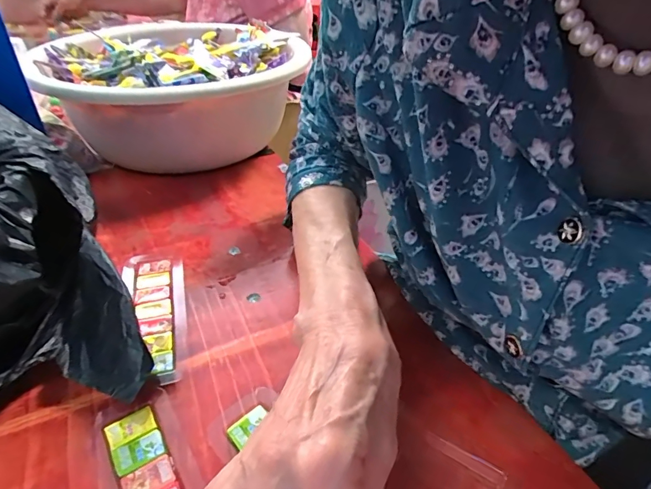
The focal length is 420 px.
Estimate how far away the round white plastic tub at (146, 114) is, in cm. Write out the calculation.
Endpoints: (20, 63), (310, 63)
True size ~ 38.2 cm
Size in pixels = 310 - 20 = 290 px
Depth = focal length * true size / size in pixels = 420 * 38.2 / 290 = 55.3 cm
